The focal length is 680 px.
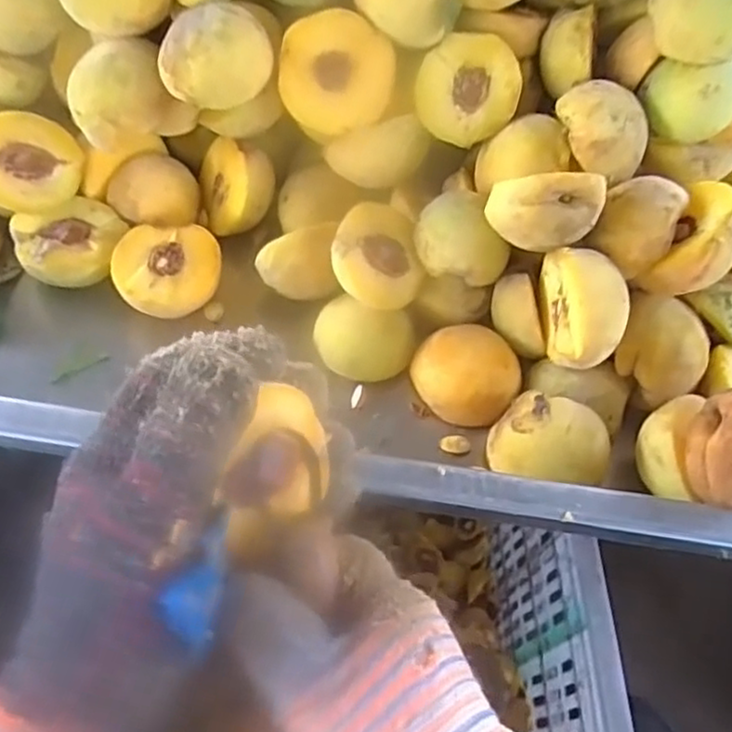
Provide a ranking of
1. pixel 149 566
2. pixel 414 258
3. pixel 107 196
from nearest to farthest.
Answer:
pixel 149 566
pixel 414 258
pixel 107 196

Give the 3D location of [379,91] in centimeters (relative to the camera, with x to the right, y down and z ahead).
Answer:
(0.9, -17.5, 43.2)

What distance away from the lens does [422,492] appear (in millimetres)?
348

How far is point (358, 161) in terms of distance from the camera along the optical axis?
0.45m

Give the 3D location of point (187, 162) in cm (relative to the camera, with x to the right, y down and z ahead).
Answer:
(-13.3, -15.2, 50.6)

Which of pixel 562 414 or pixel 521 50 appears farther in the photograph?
pixel 521 50

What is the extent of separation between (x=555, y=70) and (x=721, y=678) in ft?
2.25

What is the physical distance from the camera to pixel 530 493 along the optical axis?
0.34 m

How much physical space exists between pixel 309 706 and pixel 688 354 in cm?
30.8

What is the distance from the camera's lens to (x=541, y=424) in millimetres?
383

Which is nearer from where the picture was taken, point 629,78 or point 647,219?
point 647,219

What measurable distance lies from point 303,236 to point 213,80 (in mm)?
103

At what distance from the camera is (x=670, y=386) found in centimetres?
40.7

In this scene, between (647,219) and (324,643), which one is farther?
(647,219)

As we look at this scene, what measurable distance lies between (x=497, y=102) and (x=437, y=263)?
0.11 meters

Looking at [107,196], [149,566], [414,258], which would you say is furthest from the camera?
[107,196]

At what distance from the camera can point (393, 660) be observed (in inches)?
8.19

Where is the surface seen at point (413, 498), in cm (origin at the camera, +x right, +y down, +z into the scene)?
(2.4, 6.8, 34.8)

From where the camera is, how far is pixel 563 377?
0.41 meters

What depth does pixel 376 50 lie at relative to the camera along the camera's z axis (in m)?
0.42

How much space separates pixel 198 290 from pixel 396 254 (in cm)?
12.9

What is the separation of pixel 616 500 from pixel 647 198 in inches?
6.78

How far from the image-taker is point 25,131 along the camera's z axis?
43.4 centimetres
